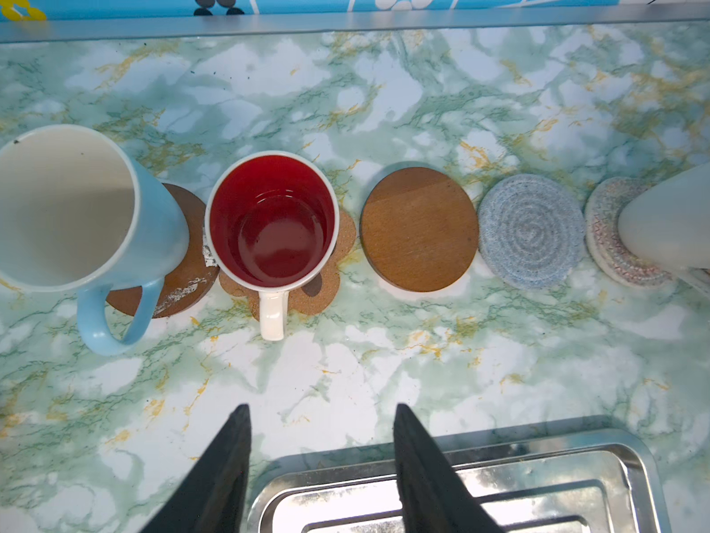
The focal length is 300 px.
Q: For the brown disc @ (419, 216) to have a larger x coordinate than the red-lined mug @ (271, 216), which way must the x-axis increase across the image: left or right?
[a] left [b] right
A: b
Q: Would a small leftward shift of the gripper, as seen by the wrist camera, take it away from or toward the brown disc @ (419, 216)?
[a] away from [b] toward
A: a
